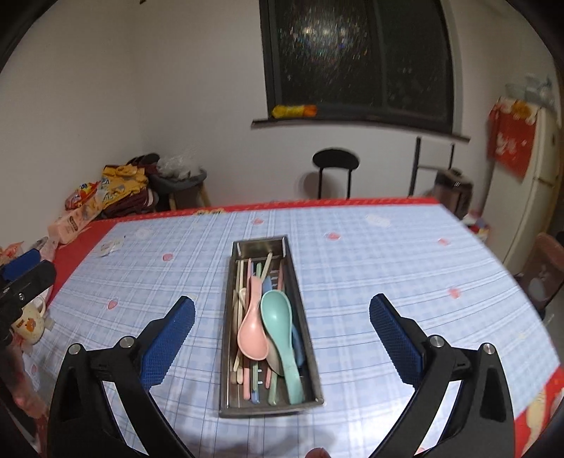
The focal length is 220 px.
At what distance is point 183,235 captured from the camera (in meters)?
0.489

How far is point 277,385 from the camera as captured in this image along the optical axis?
7.90 inches

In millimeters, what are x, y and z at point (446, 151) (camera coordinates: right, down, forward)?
(1196, -599, 1143)

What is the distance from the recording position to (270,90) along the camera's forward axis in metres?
1.058

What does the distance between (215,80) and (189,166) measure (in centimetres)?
53.2

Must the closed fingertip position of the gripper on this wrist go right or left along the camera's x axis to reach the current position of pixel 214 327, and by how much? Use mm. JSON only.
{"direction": "left", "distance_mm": 94}

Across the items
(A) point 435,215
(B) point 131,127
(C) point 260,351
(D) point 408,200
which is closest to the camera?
(C) point 260,351

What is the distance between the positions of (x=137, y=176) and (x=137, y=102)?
0.613m

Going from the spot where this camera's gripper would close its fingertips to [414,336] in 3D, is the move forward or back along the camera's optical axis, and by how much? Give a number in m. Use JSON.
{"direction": "back", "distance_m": 0.063}

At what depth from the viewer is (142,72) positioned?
870 millimetres

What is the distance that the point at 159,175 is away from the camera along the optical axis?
95.3cm

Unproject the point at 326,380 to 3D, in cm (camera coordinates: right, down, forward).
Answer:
(5.3, 16.7, 20.3)

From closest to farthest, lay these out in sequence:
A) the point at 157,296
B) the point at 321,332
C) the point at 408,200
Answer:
the point at 321,332 < the point at 157,296 < the point at 408,200

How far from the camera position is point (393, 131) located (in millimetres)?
1112

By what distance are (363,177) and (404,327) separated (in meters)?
1.365

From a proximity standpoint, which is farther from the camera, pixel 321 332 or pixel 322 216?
pixel 322 216

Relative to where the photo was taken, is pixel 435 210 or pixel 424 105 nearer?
pixel 435 210

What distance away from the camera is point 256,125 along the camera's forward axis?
1125 mm

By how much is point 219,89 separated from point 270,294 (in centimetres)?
121.0

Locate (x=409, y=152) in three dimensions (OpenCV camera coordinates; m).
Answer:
(0.855, -0.544, 1.177)

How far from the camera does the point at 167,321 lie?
8.1cm

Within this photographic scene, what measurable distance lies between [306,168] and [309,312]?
3.608ft

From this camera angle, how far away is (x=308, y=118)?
3.562 feet

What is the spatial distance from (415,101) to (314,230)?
56.41 inches

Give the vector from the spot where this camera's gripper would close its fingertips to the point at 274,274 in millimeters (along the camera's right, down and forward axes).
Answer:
(-12, 31, 234)

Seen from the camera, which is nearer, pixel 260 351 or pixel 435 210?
pixel 260 351

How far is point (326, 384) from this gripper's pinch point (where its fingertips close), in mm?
159
